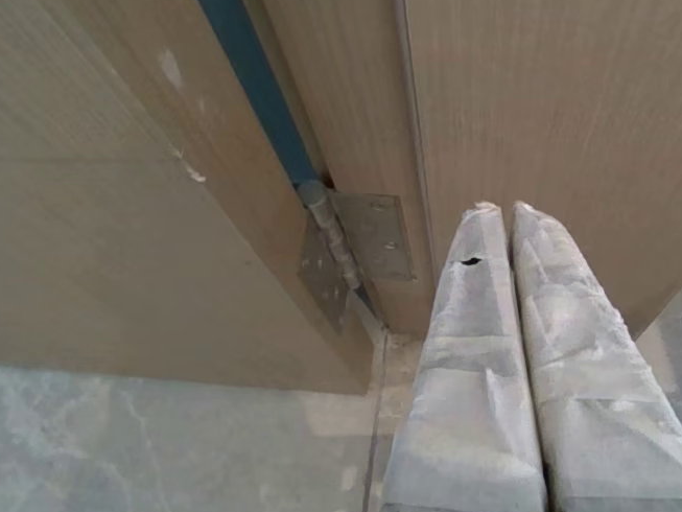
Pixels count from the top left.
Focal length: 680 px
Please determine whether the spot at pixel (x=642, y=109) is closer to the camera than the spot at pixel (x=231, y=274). Yes.
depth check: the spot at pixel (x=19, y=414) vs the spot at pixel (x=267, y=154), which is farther Of the spot at pixel (x=19, y=414) and the spot at pixel (x=267, y=154), the one sitting further away is the spot at pixel (x=19, y=414).
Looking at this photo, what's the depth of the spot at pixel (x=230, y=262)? The camera is separated from the spot at pixel (x=230, y=262) by 372 mm.
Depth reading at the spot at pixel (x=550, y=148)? In this image, the depth of the spot at pixel (x=550, y=148) is roughly 327 mm.
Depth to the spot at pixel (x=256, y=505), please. The range from the camera to the spot at pixel (x=256, y=505) is 687 mm.
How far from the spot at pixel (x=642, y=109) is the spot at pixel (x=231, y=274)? Going straight from the spot at pixel (x=231, y=274) to the spot at pixel (x=642, y=109) covers 231 mm.
